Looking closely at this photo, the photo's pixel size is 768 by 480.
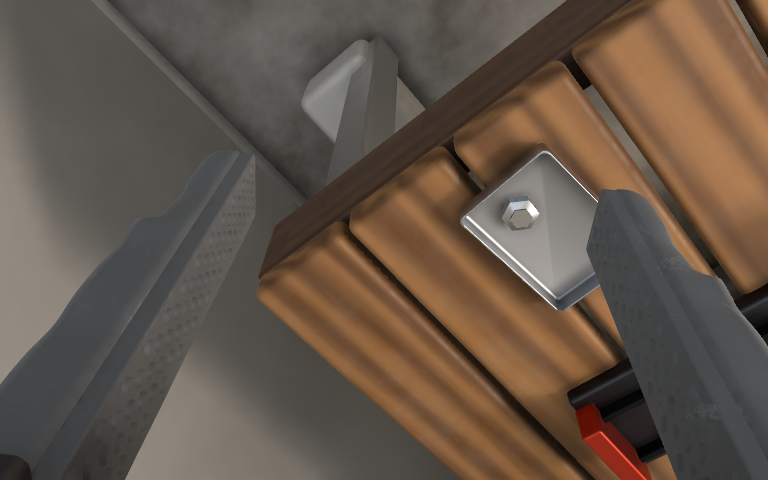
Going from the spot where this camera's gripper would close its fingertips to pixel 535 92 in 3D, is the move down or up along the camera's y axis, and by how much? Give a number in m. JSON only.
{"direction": "up", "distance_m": 0.101}

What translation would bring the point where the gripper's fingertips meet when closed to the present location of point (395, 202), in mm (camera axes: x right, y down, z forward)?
(0, -22, 403)

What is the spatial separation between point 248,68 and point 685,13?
97.0cm

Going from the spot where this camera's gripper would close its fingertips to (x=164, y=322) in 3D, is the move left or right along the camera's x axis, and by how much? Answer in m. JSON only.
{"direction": "left", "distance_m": 0.044}

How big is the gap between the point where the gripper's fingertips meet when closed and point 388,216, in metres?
0.410

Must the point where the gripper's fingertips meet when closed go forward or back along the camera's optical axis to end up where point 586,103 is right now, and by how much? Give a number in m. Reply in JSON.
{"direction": "forward", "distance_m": 0.357}

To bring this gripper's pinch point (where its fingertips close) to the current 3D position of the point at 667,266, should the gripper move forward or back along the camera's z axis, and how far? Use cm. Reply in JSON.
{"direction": "back", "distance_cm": 3.7}

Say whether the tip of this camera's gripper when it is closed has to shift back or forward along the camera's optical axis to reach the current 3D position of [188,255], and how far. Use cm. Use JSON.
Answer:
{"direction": "back", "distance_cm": 4.7}

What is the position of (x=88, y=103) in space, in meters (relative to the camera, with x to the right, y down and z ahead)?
(-0.430, -0.198, 1.014)

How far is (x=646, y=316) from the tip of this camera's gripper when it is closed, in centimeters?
6.1

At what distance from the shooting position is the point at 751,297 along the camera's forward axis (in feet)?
1.971

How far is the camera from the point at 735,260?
0.589 metres

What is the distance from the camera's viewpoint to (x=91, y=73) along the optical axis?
3.490 feet

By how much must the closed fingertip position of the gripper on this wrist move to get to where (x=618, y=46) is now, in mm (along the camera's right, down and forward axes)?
(158, -130, 332)

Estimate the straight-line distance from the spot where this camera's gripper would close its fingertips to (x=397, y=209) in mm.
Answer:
406

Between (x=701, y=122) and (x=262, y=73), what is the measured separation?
0.953 metres

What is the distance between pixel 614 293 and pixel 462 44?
3.942ft

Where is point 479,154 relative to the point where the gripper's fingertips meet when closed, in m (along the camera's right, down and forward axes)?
(0.065, -0.058, 0.379)

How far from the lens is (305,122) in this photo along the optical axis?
137.2 centimetres

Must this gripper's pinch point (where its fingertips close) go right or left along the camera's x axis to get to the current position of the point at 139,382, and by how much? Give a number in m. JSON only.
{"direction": "left", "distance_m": 0.044}
